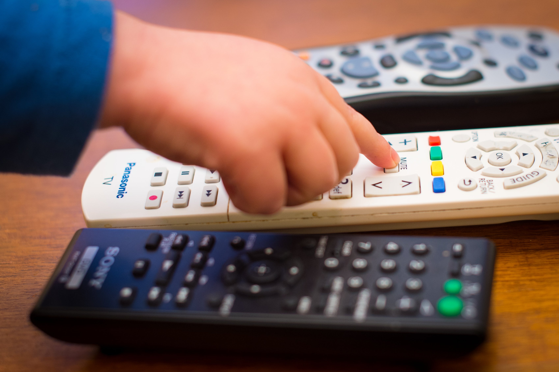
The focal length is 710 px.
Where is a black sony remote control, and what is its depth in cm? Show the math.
Pixel: (272, 292)
Edge pixels: (44, 292), (490, 292)
Size in the image = 490 - 44 = 446 px
Physical size ≈ 15.9 cm
Depth = focal length · physical size / size in the image = 710 · 15.9 / 446 = 25.3 cm
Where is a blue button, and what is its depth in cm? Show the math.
Pixel: (359, 68)
Edge pixels: (341, 66), (376, 69)
Size in the image = √((376 - 341)² + (69 - 66)²) = 35 px
Physical size ≈ 1.8 cm
Depth = focal length · physical size / size in the image = 710 · 1.8 / 35 = 36.5 cm
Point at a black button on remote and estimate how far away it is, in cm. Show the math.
Pixel: (453, 80)
Edge pixels: (421, 82), (483, 76)
Size in the image = √((483 - 421)² + (82 - 76)²) = 62 px
Physical size ≈ 3.1 cm
Depth = focal length · physical size / size in the image = 710 · 3.1 / 62 = 35.5 cm
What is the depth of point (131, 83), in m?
0.240
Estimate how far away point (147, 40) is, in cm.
24.5
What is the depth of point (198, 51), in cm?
24.9
